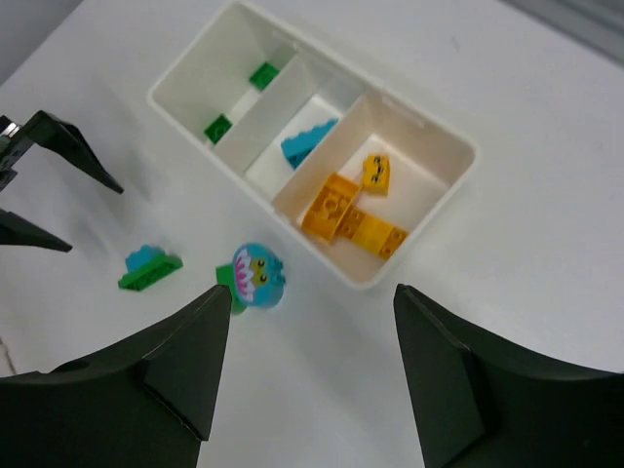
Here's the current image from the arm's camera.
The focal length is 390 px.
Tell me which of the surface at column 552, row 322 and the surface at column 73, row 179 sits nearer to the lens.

The surface at column 552, row 322.

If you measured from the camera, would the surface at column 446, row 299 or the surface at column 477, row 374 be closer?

The surface at column 477, row 374.

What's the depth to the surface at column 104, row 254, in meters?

0.468 m.

